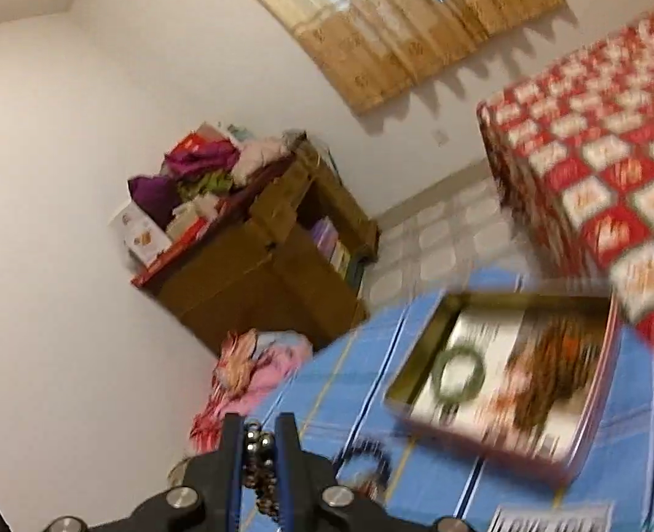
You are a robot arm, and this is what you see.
**Please determine how far apart the surface at (x=75, y=301) and the surface at (x=53, y=227) are.**
Around 33 cm.

**Please determine how far apart the surface at (x=435, y=138) and the surface at (x=11, y=73) are.**
Around 234 cm.

**Please determine how far apart the surface at (x=104, y=121) and the surface at (x=84, y=182) are.**
Around 48 cm.

**Guess how far the surface at (x=75, y=301) is from the lens.**
That's 117 cm.

**Please tell me the depth of the surface at (x=11, y=73) as seen from the camera.**
Somewhere near 125 cm.

